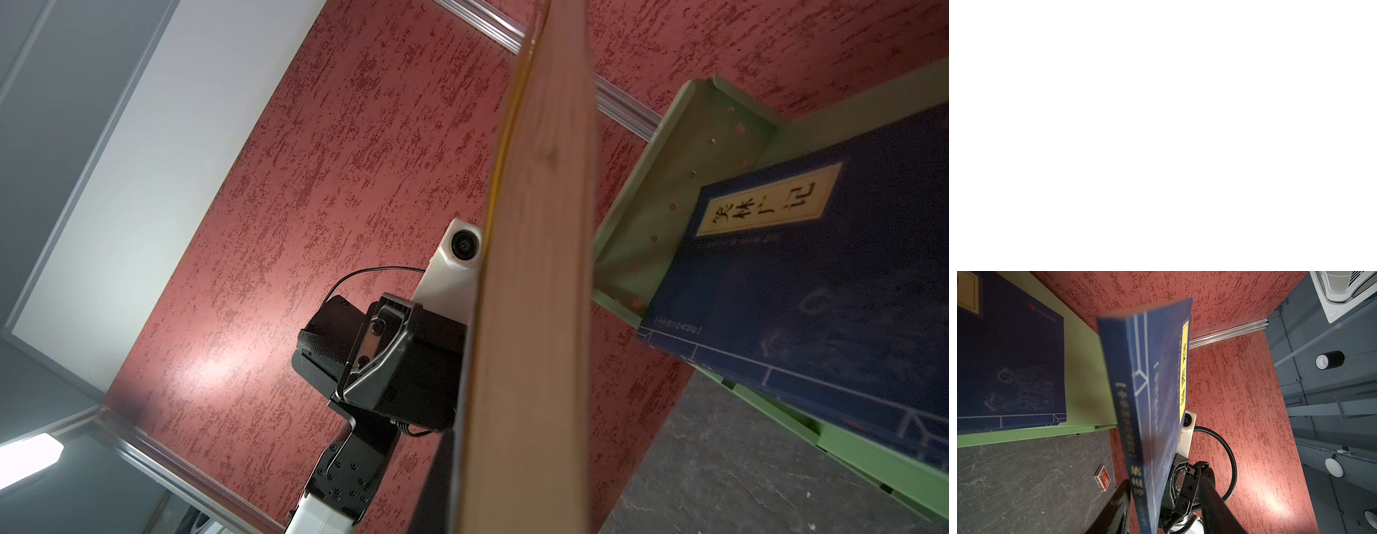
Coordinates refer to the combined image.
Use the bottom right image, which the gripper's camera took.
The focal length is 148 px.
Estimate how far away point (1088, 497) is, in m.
0.585
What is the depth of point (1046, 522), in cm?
41.7
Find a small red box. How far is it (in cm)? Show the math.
Location: (1102, 478)
Opposite edges: (1097, 468), (1107, 489)
Size in the image = √((1107 − 1097)² + (489 − 468)²) = 23 px
Physical size ≈ 10.4 cm
Depth = focal length × physical size / size in the image = 148 × 10.4 / 23 = 66.9 cm
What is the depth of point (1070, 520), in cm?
48.8
